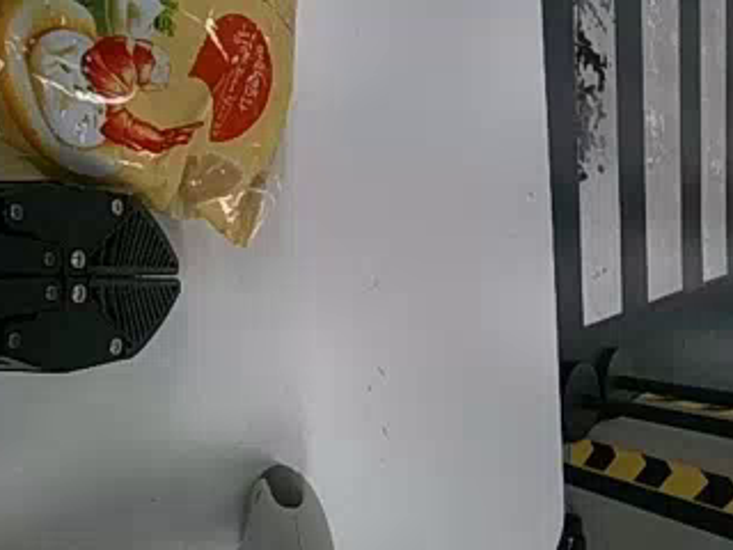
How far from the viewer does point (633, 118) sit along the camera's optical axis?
251.1cm

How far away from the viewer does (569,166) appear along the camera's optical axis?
207.2 cm

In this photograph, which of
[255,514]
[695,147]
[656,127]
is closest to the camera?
[255,514]

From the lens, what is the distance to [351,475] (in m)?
0.28

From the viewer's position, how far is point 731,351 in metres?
3.83

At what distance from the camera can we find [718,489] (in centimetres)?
175.6

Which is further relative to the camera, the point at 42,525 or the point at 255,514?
the point at 255,514

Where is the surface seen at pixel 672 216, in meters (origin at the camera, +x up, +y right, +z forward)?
(0.330, 1.717, 2.908)

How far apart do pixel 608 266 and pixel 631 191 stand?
444 mm

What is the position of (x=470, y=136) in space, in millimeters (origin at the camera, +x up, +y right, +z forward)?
(98, 72, 354)

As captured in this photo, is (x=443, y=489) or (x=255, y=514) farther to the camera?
(x=443, y=489)

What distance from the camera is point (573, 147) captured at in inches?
82.26

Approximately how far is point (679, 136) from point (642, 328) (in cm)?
118.1

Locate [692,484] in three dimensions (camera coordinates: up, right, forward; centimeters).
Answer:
(-72.9, 112.9, 179.8)

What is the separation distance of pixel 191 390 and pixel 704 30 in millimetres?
4029

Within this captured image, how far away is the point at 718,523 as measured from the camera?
108.5cm

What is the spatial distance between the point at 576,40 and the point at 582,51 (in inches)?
2.75

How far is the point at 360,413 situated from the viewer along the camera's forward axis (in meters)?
0.29

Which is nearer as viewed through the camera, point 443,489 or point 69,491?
point 69,491

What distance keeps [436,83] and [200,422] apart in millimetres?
252

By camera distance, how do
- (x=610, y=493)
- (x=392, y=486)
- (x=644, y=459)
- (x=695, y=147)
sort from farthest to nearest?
(x=695, y=147), (x=644, y=459), (x=610, y=493), (x=392, y=486)

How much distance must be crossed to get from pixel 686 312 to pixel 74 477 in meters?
3.56

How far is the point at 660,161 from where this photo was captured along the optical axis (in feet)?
9.06
